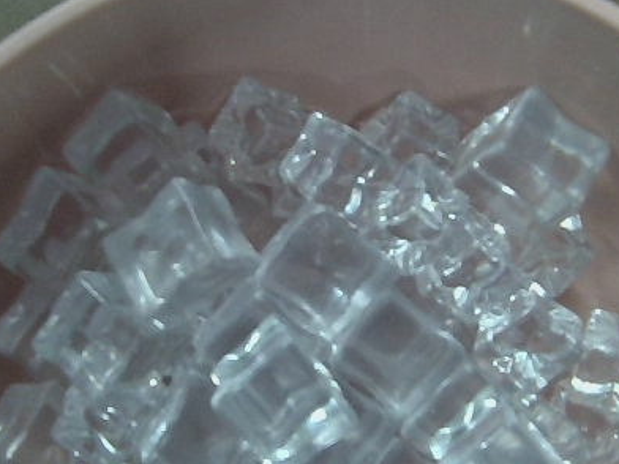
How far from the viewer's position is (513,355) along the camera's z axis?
0.18 metres

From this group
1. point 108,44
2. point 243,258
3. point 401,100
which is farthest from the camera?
point 401,100

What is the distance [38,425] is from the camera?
169 mm

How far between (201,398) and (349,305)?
0.128 feet

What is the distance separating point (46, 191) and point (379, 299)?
3.08 inches

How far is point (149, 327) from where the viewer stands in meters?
0.16

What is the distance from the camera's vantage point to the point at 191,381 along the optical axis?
159mm

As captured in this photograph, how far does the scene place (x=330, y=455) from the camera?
166 millimetres

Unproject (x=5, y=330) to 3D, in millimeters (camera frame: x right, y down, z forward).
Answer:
(-73, 24, 171)

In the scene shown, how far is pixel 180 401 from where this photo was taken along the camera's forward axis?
0.523ft

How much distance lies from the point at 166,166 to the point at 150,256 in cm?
2.2

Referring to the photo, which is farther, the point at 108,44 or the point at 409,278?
the point at 409,278

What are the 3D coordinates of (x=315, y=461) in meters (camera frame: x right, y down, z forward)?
(0.001, 0.052, 0.165)

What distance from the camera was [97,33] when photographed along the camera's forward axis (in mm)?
132

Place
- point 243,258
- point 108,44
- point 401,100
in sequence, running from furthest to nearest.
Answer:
point 401,100, point 243,258, point 108,44

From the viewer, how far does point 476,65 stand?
0.16m

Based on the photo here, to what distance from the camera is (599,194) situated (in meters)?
0.18

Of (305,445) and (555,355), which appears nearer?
(305,445)

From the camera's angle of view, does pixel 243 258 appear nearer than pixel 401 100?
Yes

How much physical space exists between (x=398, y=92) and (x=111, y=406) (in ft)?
0.33

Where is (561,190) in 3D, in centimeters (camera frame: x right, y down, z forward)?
(5.7, -0.9, 17.0)
